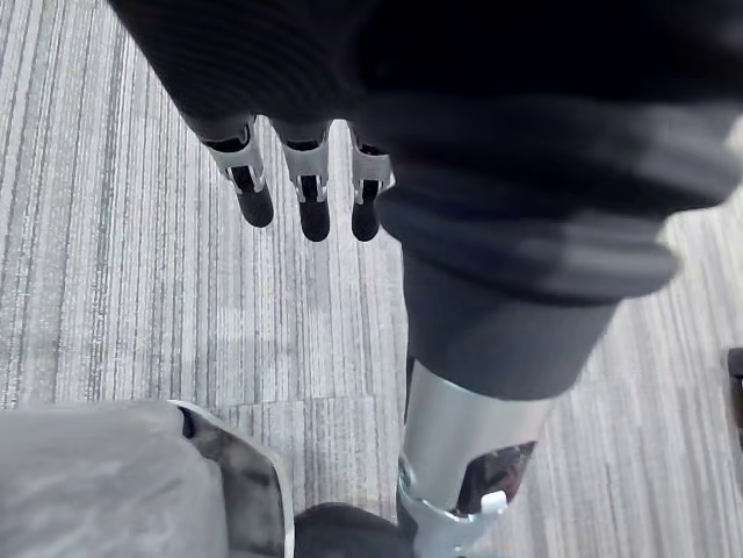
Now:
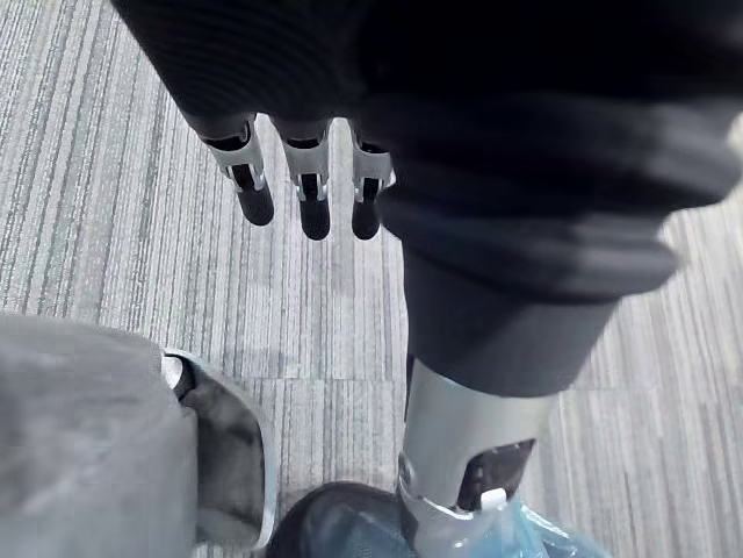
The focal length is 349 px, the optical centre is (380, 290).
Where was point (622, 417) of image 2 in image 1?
[603, 410]
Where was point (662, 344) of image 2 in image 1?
[640, 334]
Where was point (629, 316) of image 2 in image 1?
hidden
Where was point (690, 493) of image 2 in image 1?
[668, 477]
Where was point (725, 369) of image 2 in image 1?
[701, 352]
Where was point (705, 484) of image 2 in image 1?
[683, 466]
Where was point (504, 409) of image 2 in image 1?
on the gripper
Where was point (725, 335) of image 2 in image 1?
[701, 319]
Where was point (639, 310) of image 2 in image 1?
hidden
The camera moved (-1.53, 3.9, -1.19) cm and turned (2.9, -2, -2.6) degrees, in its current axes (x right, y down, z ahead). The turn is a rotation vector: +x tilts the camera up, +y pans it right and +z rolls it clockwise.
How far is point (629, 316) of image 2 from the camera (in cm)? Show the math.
In image 1: hidden, so can't triangulate
Depth by eye ≈ 65.1 cm
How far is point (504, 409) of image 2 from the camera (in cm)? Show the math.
In image 1: it moves with the camera, so can't triangulate
Depth by eye ≈ 6.8 cm
